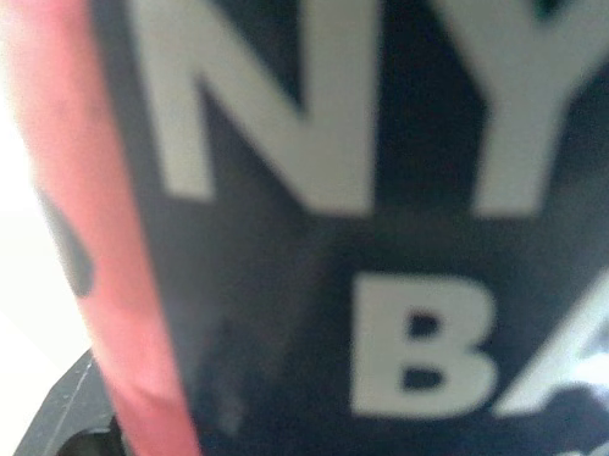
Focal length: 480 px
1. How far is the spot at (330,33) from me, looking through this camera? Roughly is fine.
0.04 m
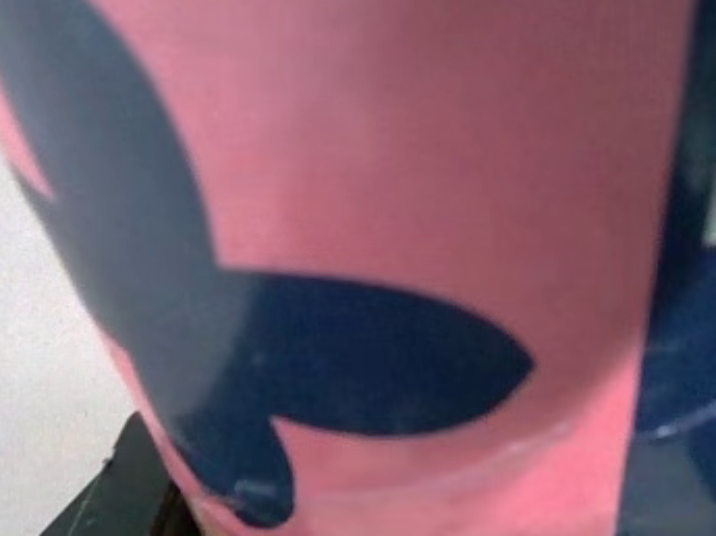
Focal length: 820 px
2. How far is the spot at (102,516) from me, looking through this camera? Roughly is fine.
0.07 m
